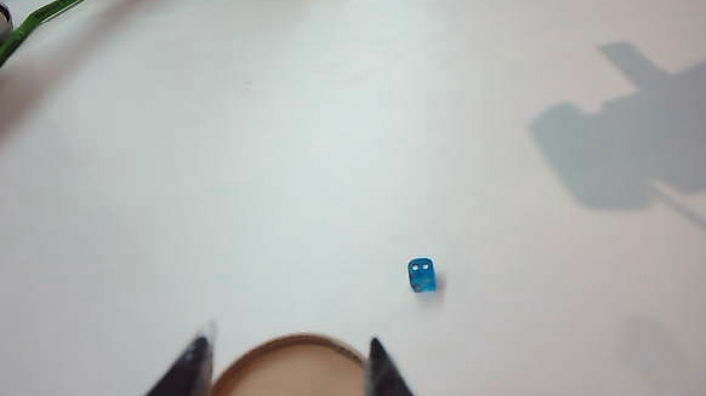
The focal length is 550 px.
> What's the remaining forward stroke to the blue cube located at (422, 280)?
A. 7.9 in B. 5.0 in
B
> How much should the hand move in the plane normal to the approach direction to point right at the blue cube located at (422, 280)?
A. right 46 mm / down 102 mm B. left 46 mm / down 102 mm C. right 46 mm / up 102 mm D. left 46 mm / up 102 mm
A
